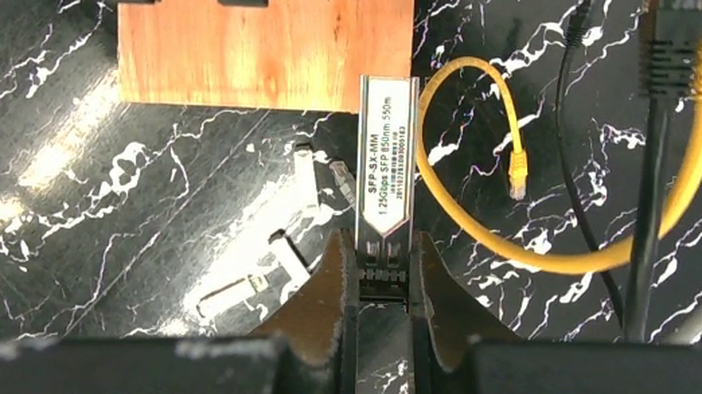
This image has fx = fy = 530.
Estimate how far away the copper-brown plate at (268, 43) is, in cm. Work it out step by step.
Real size ≈ 22.2 cm
Edges: (119, 38), (412, 49)
Size in pixels = √((412 - 119)² + (49 - 38)²) = 293 px
Distance from the camera = focal length × real size / size in pixels = 530 × 22.2 / 293 = 40.2 cm
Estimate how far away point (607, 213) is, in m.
0.468
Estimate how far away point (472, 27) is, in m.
0.432
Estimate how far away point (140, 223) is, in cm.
42.4
